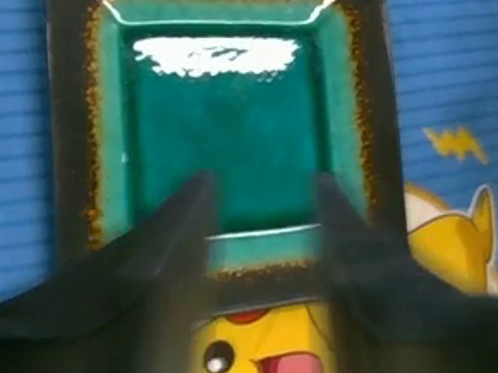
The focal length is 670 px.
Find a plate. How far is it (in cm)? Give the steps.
Pixel: (239, 69)
Edge pixels: (54, 133), (395, 117)
Span in pixels = sqrt((395 - 54)^2 + (133 - 117)^2) = 341 px
Actual span ≈ 20.4 cm
Depth = focal length * actual span / span in pixels = 670 * 20.4 / 341 = 40.1 cm
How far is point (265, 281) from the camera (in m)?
0.385
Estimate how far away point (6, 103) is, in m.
0.360
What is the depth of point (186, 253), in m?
0.105
